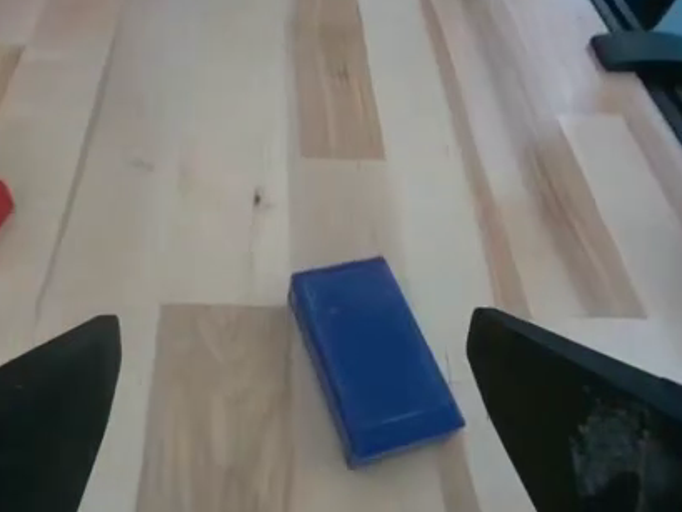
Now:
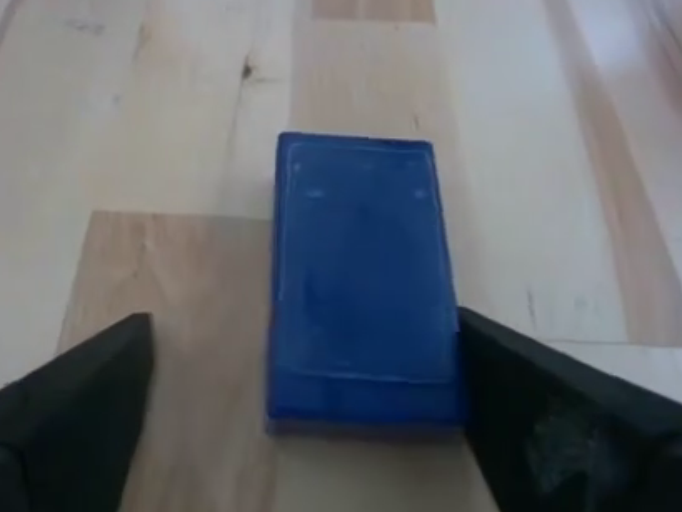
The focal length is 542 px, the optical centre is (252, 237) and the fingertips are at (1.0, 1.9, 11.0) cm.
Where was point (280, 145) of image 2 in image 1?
[296, 278]
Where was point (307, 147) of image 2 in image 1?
[316, 279]
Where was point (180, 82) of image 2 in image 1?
[212, 208]
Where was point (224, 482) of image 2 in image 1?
[262, 478]
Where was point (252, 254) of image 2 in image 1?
[269, 330]
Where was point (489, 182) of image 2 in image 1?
[423, 279]
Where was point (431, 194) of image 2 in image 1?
[396, 293]
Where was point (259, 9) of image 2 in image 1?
[262, 150]
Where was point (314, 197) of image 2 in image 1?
[333, 313]
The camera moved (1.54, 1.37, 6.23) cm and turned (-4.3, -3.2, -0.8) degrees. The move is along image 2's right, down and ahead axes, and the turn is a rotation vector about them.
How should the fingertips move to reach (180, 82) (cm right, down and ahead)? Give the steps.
Match in image 1: (212, 208)
Lens distortion: small
With the camera's turn undone = (212, 208) rotated by (4.3, 3.2, 0.8) degrees = (243, 167)
Disparity in y = 167 − 82 = 85 px
Pixels from centre = 167 − 237 = -70 px
Depth = (focal length × move down − pixels from centre × move ahead) / disparity = (542 × 1.37 − (-70) × 6.23) / 85 = (742.54 − (-436.1)) / 85 = 1178.64 / 85 = 13.9 cm
Right of the camera = (x − centre x) × depth / focal length = (180 − 252) × 13.9 / 542 = -1.8 cm
Down from the camera = (y − centre y) × depth / focal length = (82 − 237) × 13.9 / 542 = -4.0 cm
Offset = (right, down, depth) − fingertips = (-1.8, -4.0, 13.9) − (1.0, 1.9, 11.0) = (-2.8, -5.9, 2.9) cm
Between the fingers? no
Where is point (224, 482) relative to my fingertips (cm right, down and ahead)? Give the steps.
Match in image 1: (262, 478)
Lens distortion: small
With the camera's turn undone = (262, 478) rotated by (4.3, 3.2, 0.8) degrees = (289, 432)
Disparity in x = 289 − 224 = 65 px
Pixels from centre = 289 − 252 = 37 px
Depth = (focal length × move right − pixels from centre × move ahead) / disparity = (542 × 1.54 − 37 × 6.23) / 65 = (834.68 − 230.51) / 65 = 604.17 / 65 = 9.3 cm
Right of the camera = (x − centre x) × depth / focal length = (224 − 252) × 9.3 / 542 = -0.5 cm
Down from the camera = (y − centre y) × depth / focal length = (482 − 237) × 9.3 / 542 = 4.2 cm
Offset = (right, down, depth) − fingertips = (-0.5, 4.2, 9.3) − (1.0, 1.9, 11.0) = (-1.5, 2.3, -1.7) cm
Between the fingers? maybe
